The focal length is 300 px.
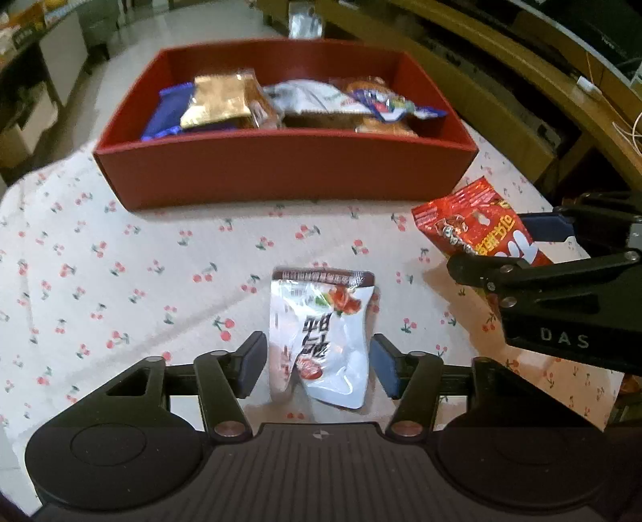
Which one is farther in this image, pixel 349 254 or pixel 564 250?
pixel 564 250

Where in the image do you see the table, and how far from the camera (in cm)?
(120, 281), 18.5 cm

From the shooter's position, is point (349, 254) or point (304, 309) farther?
point (349, 254)

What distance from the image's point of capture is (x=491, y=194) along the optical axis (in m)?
0.17

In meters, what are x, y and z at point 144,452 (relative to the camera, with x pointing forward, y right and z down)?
(0.046, -0.036, 0.038)

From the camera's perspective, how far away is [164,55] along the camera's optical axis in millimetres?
232

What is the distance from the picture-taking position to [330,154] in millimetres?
193

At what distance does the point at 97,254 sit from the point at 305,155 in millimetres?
179

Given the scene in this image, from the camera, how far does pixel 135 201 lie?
0.20 m

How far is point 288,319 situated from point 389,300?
7.7 cm

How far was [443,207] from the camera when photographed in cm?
16.9

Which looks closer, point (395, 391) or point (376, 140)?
point (395, 391)

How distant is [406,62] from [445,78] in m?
0.14

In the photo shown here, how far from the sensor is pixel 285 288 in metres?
0.17

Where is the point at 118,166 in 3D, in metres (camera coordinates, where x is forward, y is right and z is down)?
(0.167, -0.139, -0.072)

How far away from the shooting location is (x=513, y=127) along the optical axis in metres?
0.30

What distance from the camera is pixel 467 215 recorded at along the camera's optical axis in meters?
0.16

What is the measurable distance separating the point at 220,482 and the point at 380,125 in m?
0.25
